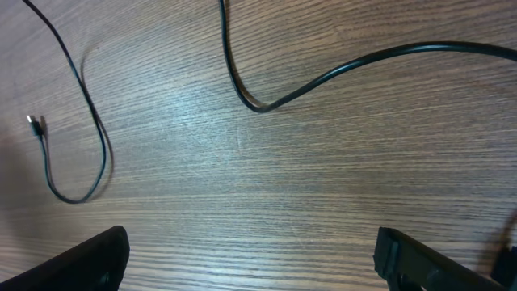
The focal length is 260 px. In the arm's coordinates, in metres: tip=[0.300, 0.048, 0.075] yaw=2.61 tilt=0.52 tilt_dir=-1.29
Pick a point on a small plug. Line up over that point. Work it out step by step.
Small plug: pixel (36, 128)
Spot straight below the gripper: (306, 187)
Offset right in the picture ~ -0.305 m
Offset up in the picture ~ 0.036 m
Picture right, in the arm's axes = (cos(yaw), sin(yaw)) = (cos(2.61), sin(2.61)) = (-0.862, 0.507)
Picture up, in the arm's axes = (-sin(yaw), cos(yaw)) = (-0.507, -0.862)
Move = offset right * picture right + offset up * picture up = -0.305 * (-0.862, 0.507) + 0.036 * (-0.507, -0.862) = (0.245, -0.186) m
Goal = tip + move = (0.300, 0.048) + (0.245, -0.186) = (0.545, -0.138) m
Length of the move = sqrt(0.245**2 + (-0.186)**2) = 0.308 m
Lined up already (within 0.02 m)? 0.308 >= 0.02, so no
